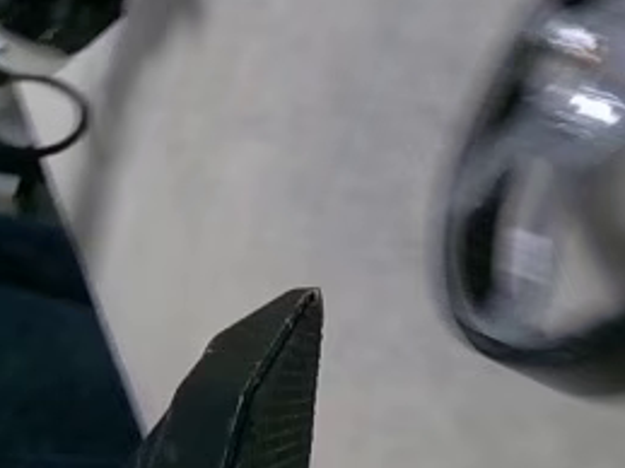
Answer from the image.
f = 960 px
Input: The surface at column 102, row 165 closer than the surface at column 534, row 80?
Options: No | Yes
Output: No
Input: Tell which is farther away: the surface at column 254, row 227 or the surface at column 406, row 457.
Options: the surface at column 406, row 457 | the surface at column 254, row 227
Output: the surface at column 254, row 227
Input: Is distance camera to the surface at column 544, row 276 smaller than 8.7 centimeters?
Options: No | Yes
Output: No
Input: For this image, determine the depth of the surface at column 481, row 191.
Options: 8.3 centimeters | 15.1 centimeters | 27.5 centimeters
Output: 15.1 centimeters
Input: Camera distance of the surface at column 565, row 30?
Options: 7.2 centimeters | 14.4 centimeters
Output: 14.4 centimeters
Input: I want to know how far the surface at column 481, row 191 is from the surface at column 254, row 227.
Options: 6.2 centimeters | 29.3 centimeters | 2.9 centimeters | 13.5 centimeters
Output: 13.5 centimeters
